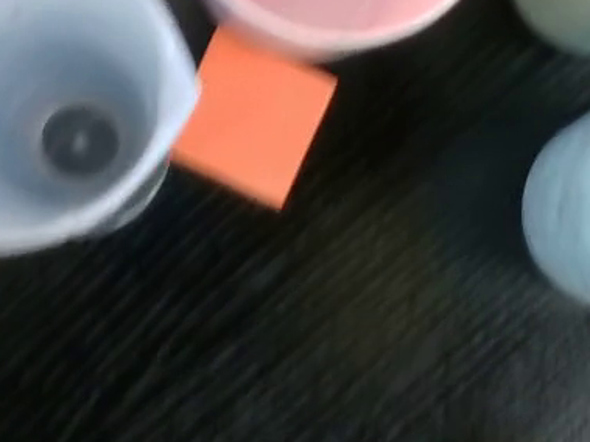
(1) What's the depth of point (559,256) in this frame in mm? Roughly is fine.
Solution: 270
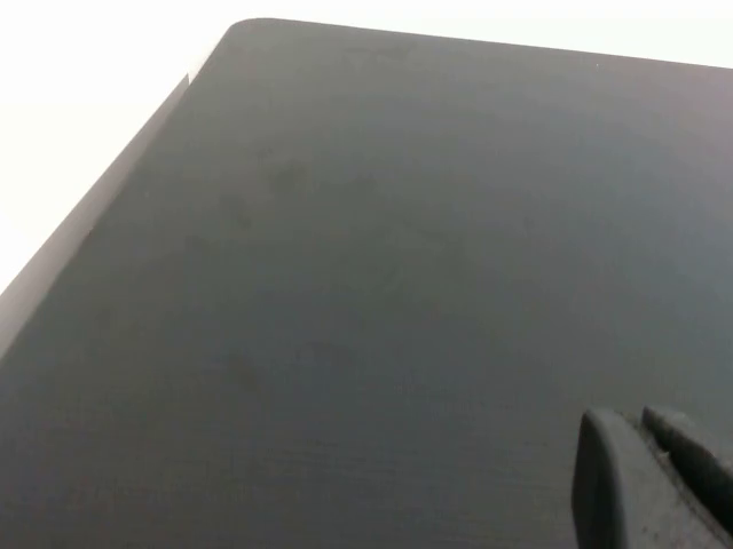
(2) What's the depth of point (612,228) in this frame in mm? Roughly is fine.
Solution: 377
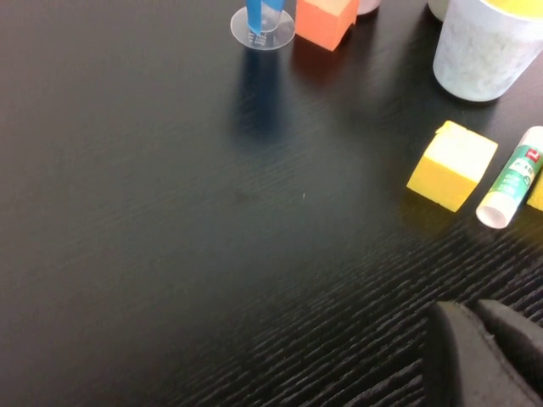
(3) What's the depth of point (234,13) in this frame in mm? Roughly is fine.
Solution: 417
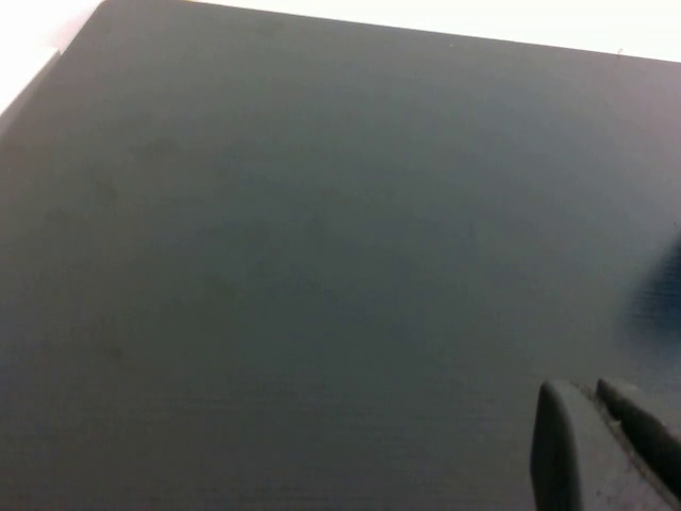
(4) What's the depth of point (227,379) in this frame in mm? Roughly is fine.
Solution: 256
